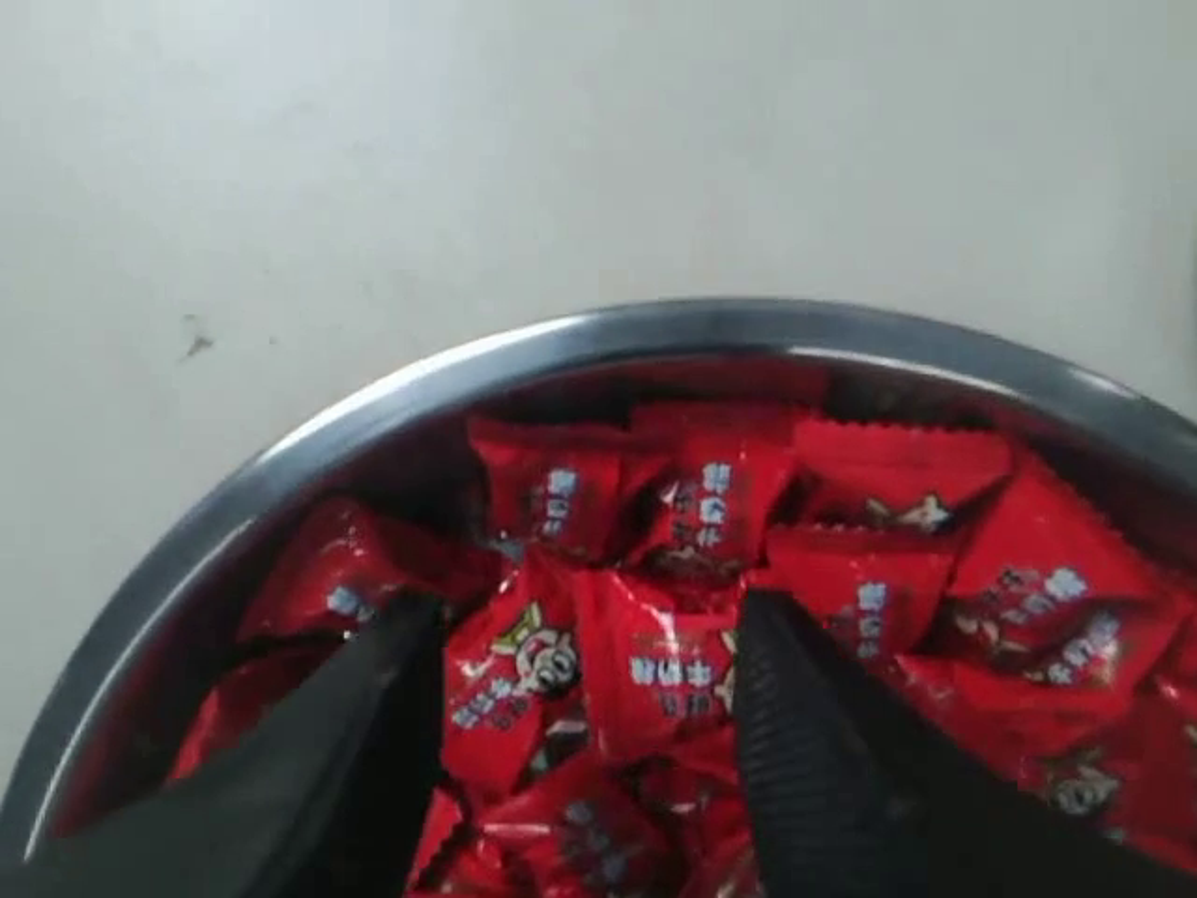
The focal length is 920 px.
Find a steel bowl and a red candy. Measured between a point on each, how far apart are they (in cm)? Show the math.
Steel bowl: pixel (388, 444), depth ≈ 13.7 cm
Red candy: pixel (659, 655), depth ≈ 14.5 cm
Gap across the image ≈ 5.3 cm
Depth gap = 14.5 - 13.7 = 0.8 cm
Distance = sqrt(gap across the image^2 + depth gap^2) = sqrt(5.3^2 + 0.8^2) = 5.4 cm
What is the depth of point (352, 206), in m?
0.17
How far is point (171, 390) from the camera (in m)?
0.18
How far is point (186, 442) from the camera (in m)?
0.18
